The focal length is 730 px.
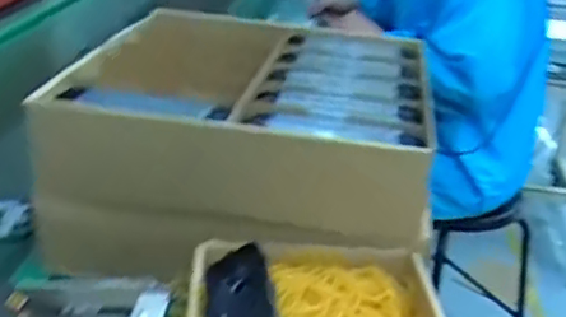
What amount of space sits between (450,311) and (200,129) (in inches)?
62.89

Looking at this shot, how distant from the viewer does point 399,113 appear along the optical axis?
2.333 ft

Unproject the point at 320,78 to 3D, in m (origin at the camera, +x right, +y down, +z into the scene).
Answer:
(0.040, -0.085, 0.774)

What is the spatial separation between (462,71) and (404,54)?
0.426 metres

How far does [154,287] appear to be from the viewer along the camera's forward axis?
594 mm

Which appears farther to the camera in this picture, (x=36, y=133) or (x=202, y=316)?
(x=36, y=133)

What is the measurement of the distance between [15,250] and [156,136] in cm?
23.9

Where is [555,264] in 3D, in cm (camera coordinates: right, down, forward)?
(89.1, 34.6, 235.2)

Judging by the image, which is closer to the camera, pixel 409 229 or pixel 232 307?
pixel 232 307

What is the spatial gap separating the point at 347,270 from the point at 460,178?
2.768ft

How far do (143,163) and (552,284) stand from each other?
1.807 meters

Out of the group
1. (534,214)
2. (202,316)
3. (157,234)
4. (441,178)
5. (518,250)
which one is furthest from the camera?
(534,214)

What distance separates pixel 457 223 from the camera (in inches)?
58.74

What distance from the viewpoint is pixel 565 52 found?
1972mm

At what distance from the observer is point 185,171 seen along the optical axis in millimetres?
651

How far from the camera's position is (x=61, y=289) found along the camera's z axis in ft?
1.927

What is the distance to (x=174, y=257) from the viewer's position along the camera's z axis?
2.325ft

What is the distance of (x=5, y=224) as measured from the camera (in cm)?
82.3

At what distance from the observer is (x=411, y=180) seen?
2.025ft

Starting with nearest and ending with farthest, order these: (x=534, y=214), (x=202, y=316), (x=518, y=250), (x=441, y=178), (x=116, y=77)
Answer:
(x=202, y=316) → (x=116, y=77) → (x=441, y=178) → (x=518, y=250) → (x=534, y=214)

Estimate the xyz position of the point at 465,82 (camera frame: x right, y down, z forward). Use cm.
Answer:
(32.3, -13.5, 128.1)

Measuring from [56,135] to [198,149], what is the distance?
0.419 feet

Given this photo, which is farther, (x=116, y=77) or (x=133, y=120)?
(x=116, y=77)
